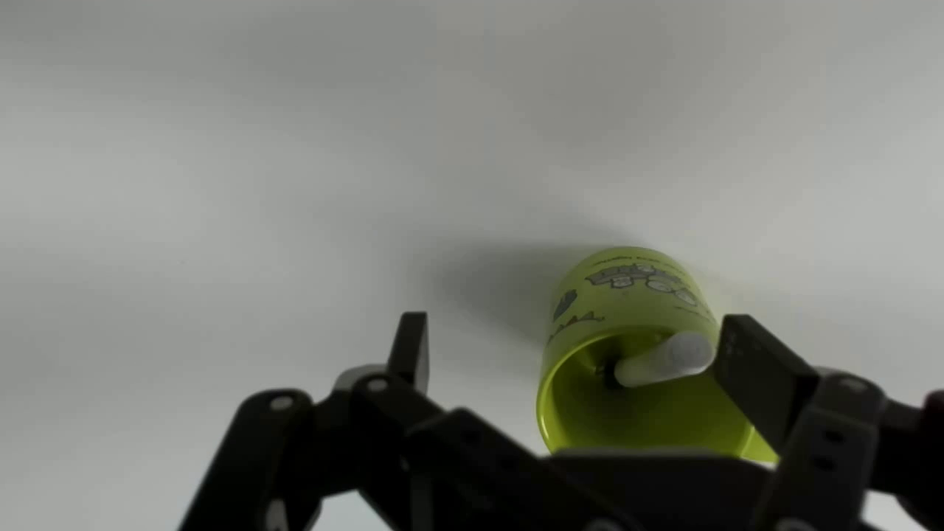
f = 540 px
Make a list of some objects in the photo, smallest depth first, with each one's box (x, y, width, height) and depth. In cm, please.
white cylindrical stick: [614, 331, 101, 56], 19.2 cm
yellow-green mug: [537, 247, 238, 214], 23.2 cm

